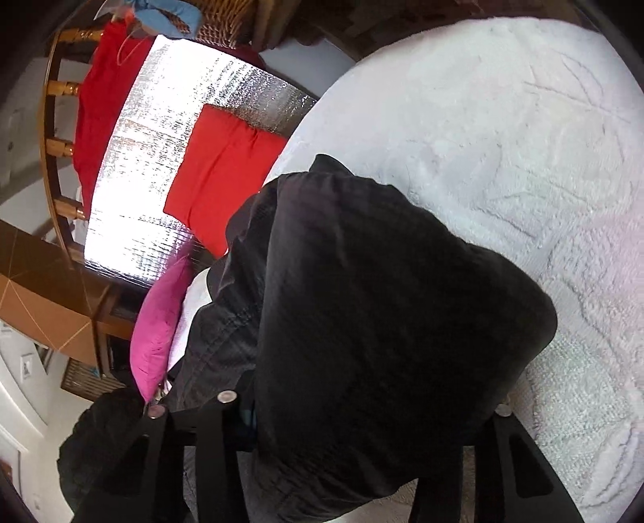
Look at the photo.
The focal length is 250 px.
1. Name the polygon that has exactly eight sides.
A polygon with exactly eight sides is an octagon.
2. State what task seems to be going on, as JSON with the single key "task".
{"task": "handling or folding a dark piece of fabric"}
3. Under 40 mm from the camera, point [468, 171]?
No.
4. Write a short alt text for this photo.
Black gripper jaws beside bunched dark fabric over a white quilted surface, with red and pink items nearby.
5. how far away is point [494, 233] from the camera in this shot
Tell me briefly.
88 mm from the camera.
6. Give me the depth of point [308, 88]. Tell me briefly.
About 651 mm from the camera.
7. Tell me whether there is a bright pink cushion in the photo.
Yes, a bright pink cushion is visible on the left side.
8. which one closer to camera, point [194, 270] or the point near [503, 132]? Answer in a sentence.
It looks like the point near [503, 132] is nearer.
